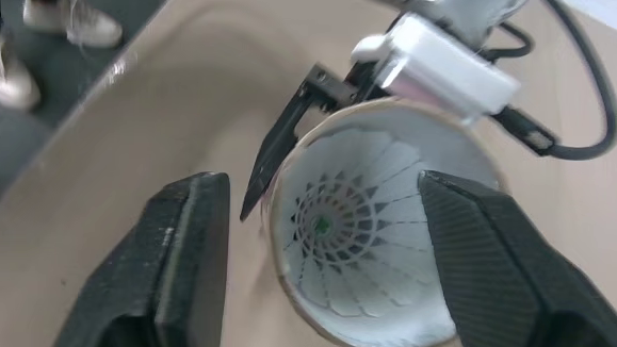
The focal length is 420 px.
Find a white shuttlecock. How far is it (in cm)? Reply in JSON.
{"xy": [352, 243], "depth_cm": 17.1}
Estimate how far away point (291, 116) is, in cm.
20.3
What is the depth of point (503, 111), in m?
0.174
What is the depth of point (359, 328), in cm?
12.2
